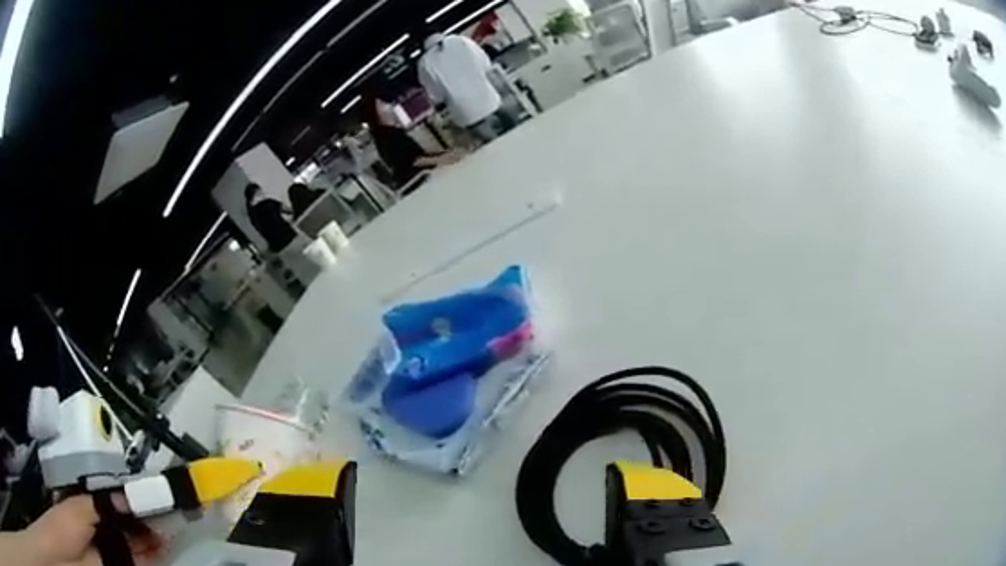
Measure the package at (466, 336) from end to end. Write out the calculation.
Actual span ~ 18.2 cm
Endpoints: (389, 455), (511, 267)
Apparent span = sqrt((511 - 389)**2 + (455 - 267)**2) = 224 px
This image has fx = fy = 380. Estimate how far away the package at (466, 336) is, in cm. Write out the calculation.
Distance = focal length * actual span / apparent span = 380 * 18.2 / 224 = 30.9 cm
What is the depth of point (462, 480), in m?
0.229
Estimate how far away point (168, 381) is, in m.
3.889
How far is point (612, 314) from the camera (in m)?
0.262
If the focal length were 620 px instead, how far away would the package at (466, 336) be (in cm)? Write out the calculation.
Distance = focal length * actual span / apparent span = 620 * 18.2 / 224 = 50.4 cm
